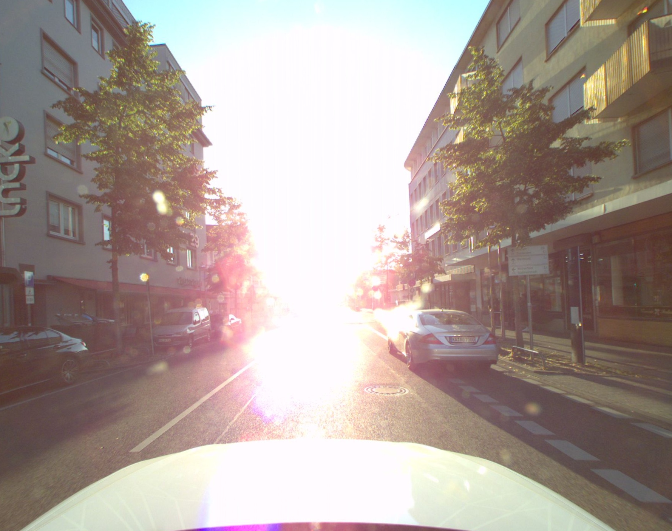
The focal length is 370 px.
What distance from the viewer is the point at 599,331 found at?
13.5 metres

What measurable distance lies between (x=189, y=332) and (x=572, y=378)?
12962mm

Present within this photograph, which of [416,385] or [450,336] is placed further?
[450,336]

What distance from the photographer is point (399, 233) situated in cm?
3310

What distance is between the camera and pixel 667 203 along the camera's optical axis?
1011 centimetres

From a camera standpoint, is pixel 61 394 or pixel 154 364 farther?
pixel 154 364

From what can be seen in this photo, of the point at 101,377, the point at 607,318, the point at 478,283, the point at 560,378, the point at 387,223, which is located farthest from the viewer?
the point at 387,223

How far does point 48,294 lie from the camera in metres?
12.8

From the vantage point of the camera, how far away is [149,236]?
10222mm

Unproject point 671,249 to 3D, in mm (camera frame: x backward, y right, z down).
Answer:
(-11924, 9849, -397)

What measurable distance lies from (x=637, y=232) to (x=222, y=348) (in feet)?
46.5

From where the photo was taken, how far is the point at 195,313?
16.1 metres

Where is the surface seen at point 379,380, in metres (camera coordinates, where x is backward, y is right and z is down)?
(-7.07, 0.80, 2.22)

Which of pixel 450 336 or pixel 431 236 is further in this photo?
pixel 431 236

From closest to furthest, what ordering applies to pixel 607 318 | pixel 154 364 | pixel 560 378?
pixel 560 378, pixel 154 364, pixel 607 318

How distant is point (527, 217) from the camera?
9.83 m

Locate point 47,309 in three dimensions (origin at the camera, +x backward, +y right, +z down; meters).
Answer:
(-12.71, -10.86, 1.62)

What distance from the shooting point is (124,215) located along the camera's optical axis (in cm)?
965

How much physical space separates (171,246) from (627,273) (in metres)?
17.0

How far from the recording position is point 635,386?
6876mm

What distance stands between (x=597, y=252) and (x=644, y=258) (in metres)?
1.49

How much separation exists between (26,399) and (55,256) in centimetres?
916

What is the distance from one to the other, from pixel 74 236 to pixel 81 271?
5.03ft
